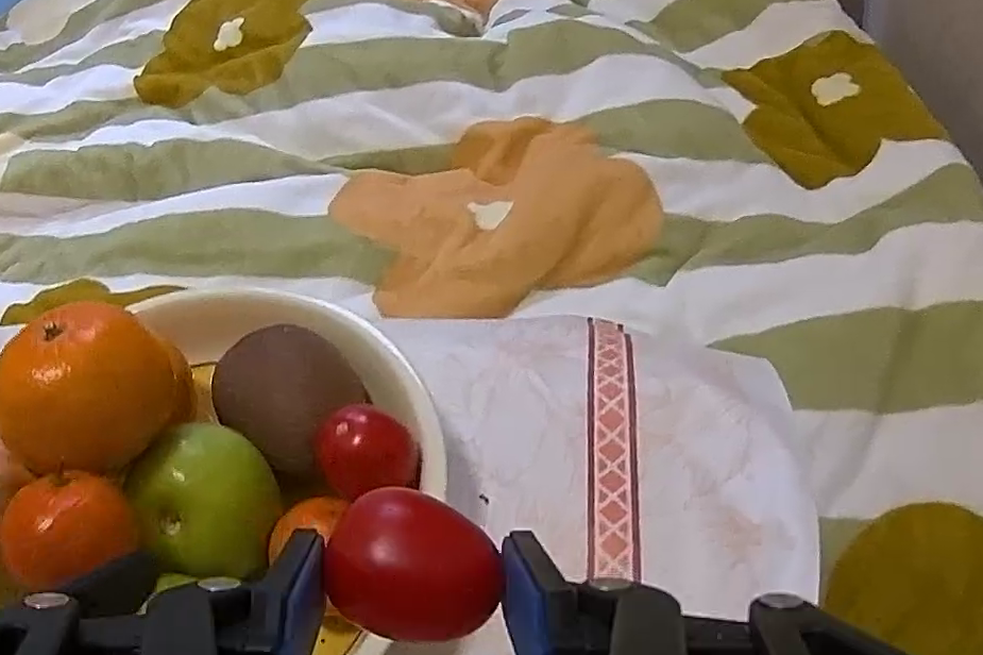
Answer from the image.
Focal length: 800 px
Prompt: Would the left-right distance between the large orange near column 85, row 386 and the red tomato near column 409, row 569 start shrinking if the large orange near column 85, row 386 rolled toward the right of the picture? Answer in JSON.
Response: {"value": "yes"}

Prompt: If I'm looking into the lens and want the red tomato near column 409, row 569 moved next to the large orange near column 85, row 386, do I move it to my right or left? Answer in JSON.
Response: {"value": "right"}

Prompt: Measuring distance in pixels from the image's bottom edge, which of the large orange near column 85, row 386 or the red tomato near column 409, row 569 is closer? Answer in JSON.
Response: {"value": "the red tomato"}

